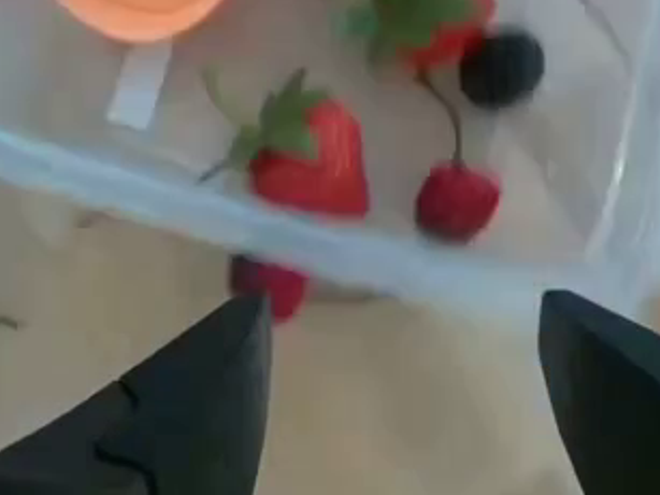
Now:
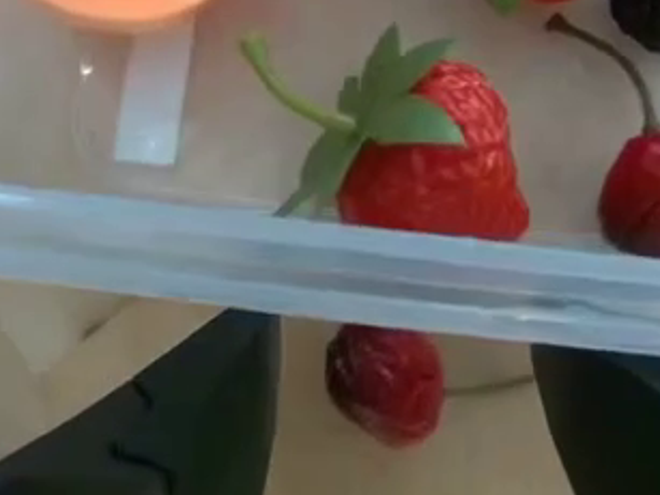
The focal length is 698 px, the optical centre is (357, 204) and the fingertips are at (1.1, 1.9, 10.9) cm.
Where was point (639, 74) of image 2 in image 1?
[460, 122]
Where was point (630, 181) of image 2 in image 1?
[433, 194]
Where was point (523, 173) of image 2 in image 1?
[370, 171]
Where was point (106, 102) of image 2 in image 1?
[108, 80]
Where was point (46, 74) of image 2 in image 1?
[72, 56]
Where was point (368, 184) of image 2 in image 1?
[265, 169]
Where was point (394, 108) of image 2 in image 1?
[285, 129]
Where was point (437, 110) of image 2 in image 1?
[311, 136]
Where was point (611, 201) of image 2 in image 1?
[421, 200]
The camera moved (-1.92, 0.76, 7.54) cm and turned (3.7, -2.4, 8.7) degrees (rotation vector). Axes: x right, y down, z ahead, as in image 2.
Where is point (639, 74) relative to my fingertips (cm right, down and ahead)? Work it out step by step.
Match in image 1: (460, 122)
Lens distortion: small
Without the rotation = (460, 122) rotated by (-3.7, 2.4, -8.7) degrees = (479, 150)
Disparity in x = 479 - 639 = -160 px
Pixels from centre = 479 - 357 = 122 px
Depth = (focal length * move right - pixels from centre * move ahead) / disparity = (698 * (-1.92) - 122 * 7.54) / (-160) = (-1340.16 - 919.88) / (-160) = -2260.04 / (-160) = 14.1 cm
Right of the camera = (x - centre x) * depth / focal length = (639 - 357) * 14.1 / 698 = 5.7 cm
Down from the camera = (y - centre y) * depth / focal length = (74 - 204) * 14.1 / 698 = -2.6 cm
From the fingertips = (right, down, depth) - fingertips = (5.7, -2.6, 14.1) - (1.1, 1.9, 10.9) = (4.6, -4.5, 3.2) cm
Would the fingertips close on that exact spot? no
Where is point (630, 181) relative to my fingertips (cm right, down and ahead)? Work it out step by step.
Match in image 1: (433, 194)
Lens distortion: small
Without the rotation = (433, 194) rotated by (-3.7, 2.4, -8.7) degrees = (464, 225)
Disparity in x = 464 - 630 = -166 px
Pixels from centre = 464 - 357 = 107 px
Depth = (focal length * move right - pixels from centre * move ahead) / disparity = (698 * (-1.92) - 107 * 7.54) / (-166) = (-1340.16 - 806.78) / (-166) = -2146.94 / (-166) = 12.9 cm
Right of the camera = (x - centre x) * depth / focal length = (630 - 357) * 12.9 / 698 = 5.0 cm
Down from the camera = (y - centre y) * depth / focal length = (181 - 204) * 12.9 / 698 = -0.4 cm
From the fingertips = (right, down, depth) - fingertips = (5.0, -0.4, 12.9) - (1.1, 1.9, 10.9) = (3.9, -2.3, 2.0) cm
Would the fingertips close on that exact spot? no
